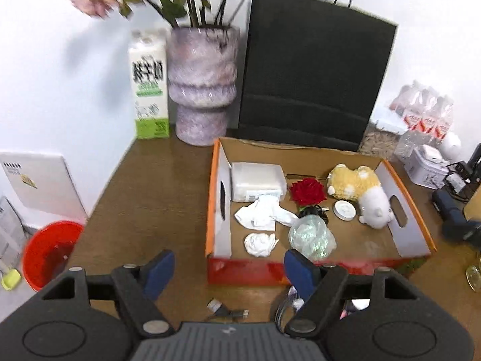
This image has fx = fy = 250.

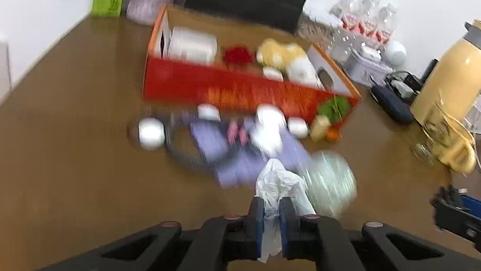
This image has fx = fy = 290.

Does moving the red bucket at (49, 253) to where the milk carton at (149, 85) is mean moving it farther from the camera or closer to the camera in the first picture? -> closer
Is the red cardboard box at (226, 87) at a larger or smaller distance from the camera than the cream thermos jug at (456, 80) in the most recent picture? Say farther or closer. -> closer
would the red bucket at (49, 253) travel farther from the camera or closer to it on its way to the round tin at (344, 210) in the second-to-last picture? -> closer
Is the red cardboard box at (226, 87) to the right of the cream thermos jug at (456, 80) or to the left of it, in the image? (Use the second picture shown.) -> left
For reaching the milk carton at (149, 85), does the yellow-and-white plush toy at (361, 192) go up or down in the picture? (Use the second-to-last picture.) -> up
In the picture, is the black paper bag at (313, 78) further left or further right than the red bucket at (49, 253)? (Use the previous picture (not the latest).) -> right
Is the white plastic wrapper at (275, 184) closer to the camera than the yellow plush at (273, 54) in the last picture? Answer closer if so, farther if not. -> closer
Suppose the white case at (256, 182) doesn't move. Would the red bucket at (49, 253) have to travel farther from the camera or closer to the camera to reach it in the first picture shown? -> closer
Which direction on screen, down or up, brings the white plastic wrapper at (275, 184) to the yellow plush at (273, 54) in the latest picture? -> up
